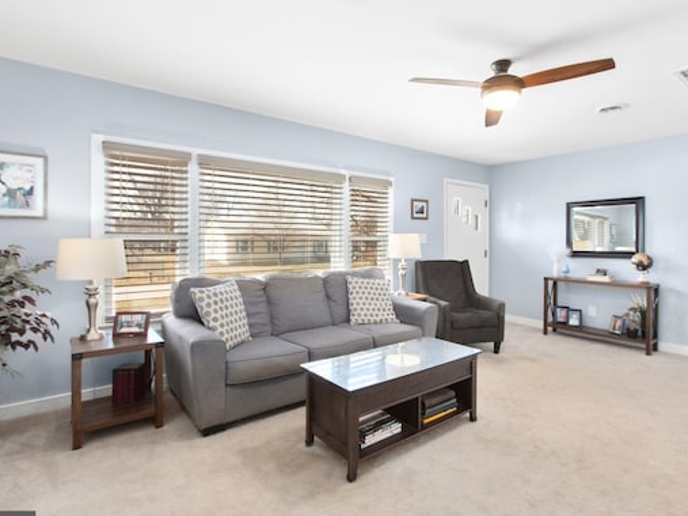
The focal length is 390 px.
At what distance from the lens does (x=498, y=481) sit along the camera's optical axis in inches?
75.9

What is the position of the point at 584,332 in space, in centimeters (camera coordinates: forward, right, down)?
(454, 293, 90)

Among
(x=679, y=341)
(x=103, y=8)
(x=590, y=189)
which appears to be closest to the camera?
(x=103, y=8)

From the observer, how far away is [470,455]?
2.17 m

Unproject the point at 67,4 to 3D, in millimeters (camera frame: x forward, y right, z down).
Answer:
(2104, -1402, -1295)

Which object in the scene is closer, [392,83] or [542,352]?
[392,83]

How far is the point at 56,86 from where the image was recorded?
2.90 m

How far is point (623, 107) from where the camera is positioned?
3.20 meters

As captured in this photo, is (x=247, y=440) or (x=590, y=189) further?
(x=590, y=189)

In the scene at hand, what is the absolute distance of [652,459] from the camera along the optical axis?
6.72ft

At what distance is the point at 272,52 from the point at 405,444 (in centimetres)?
255

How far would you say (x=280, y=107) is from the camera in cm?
352

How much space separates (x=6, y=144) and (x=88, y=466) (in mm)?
2125

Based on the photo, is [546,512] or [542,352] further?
[542,352]

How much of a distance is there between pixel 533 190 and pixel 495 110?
3.16m

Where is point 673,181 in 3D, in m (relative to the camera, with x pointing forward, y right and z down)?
(3.98, 3.62, -0.84)

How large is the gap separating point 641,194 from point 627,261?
2.58 feet

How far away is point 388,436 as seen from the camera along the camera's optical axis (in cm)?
220

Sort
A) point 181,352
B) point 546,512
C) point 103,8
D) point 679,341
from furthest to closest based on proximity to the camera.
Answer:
point 679,341, point 181,352, point 103,8, point 546,512

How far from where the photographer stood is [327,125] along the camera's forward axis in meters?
4.01

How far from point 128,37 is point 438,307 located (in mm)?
3393

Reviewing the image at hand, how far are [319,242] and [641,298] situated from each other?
3.73m

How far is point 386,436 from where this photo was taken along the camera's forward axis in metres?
2.19
